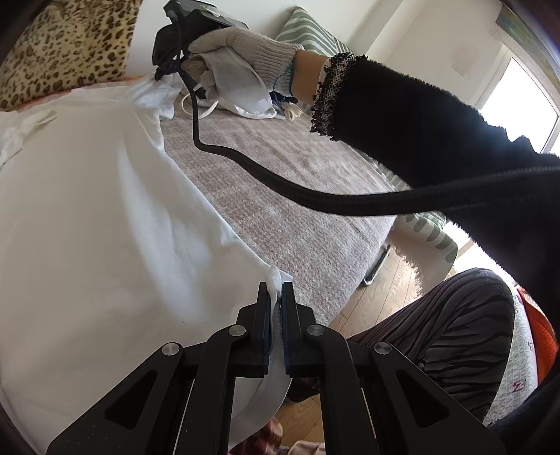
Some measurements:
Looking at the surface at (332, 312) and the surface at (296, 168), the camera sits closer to the surface at (332, 312).
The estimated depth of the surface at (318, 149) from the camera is 409 millimetres.
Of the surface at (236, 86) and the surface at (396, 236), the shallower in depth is the surface at (236, 86).
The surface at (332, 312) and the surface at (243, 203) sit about 132 millimetres from each other.
